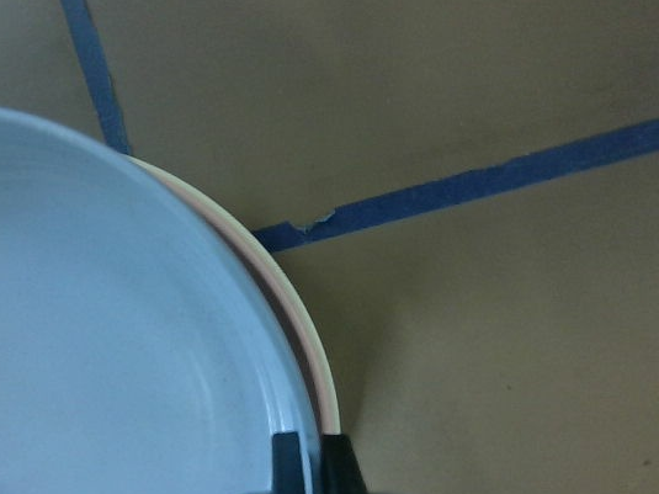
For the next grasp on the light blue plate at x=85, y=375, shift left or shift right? left
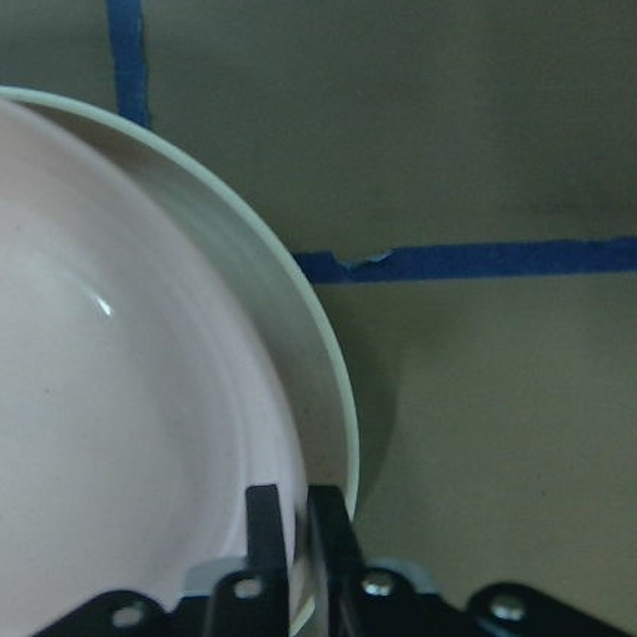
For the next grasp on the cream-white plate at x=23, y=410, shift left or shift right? left
